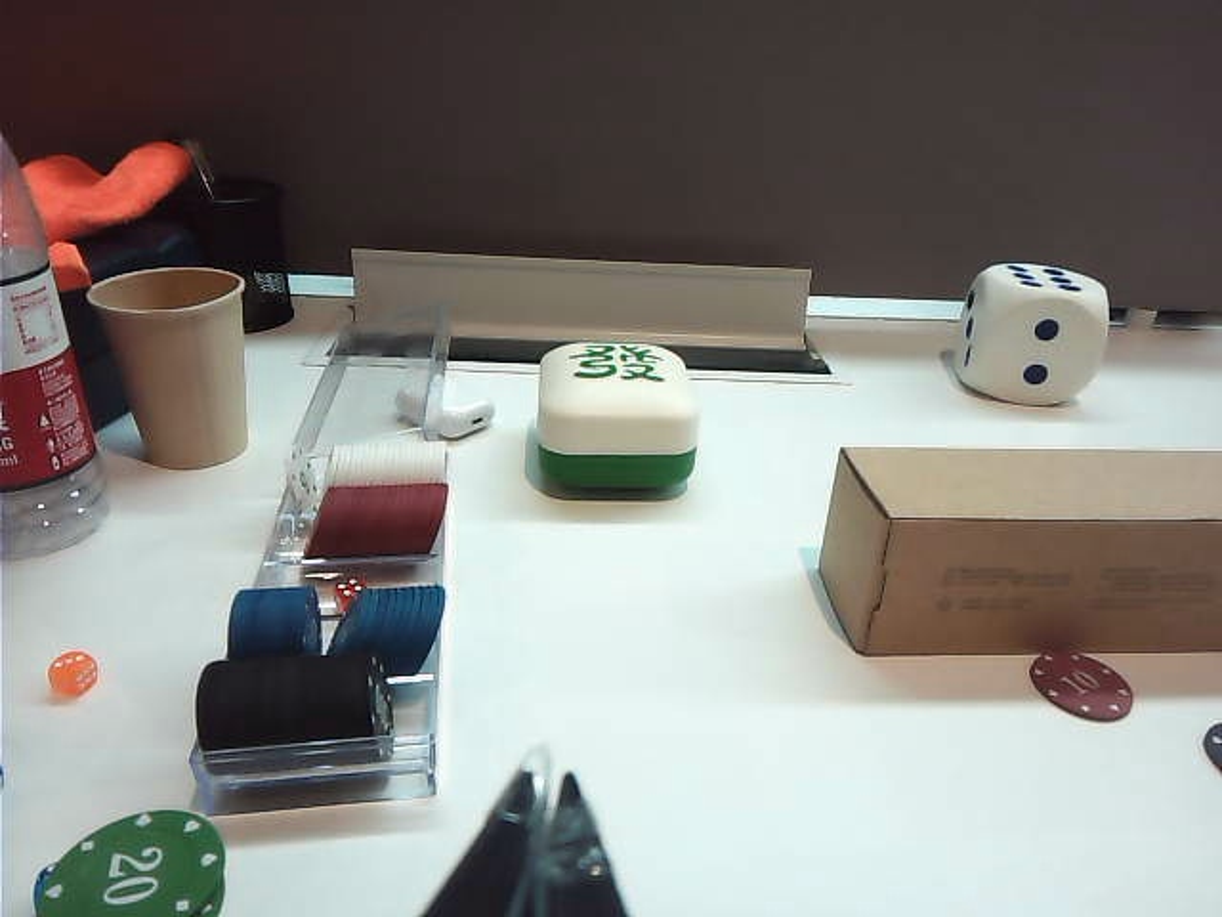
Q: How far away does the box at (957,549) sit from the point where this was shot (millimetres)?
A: 346 millimetres
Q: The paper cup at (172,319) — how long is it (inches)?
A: 4.3 inches
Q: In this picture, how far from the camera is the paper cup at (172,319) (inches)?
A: 17.0 inches
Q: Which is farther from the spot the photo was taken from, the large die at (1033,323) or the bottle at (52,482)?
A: the large die
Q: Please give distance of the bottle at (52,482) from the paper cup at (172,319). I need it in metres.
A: 0.095 metres
